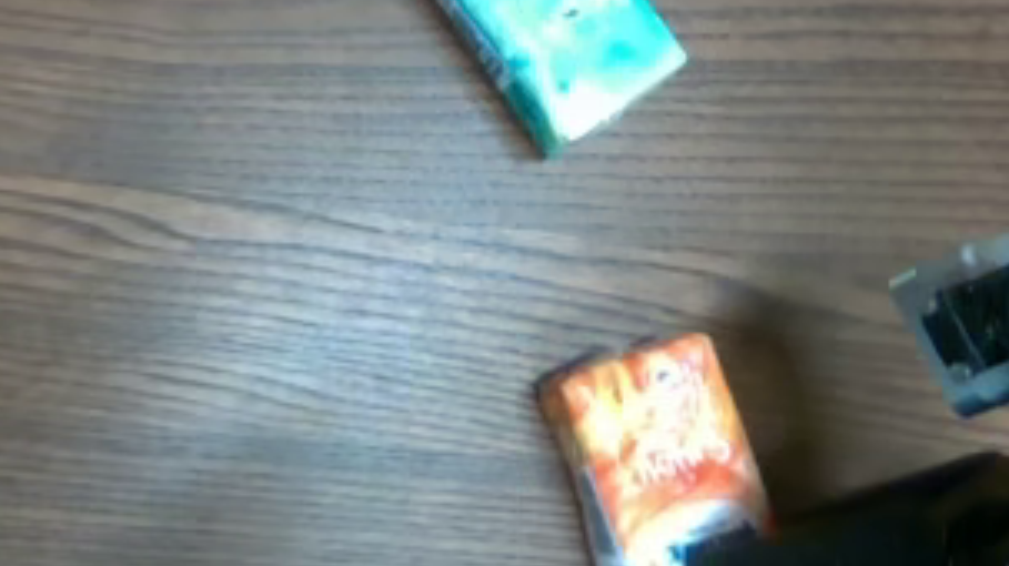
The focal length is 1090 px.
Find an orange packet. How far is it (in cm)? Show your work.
Location: (644, 417)
Opposite edges: (579, 499), (747, 444)
Apparent size = √((747 - 579)² + (499 - 444)²) = 177 px
Actual size ≈ 5.4 cm
Depth = focal length × actual size / apparent size = 1090 × 5.4 / 177 = 33.3 cm
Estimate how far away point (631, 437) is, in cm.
32.6
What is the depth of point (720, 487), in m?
0.327
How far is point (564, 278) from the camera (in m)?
0.357
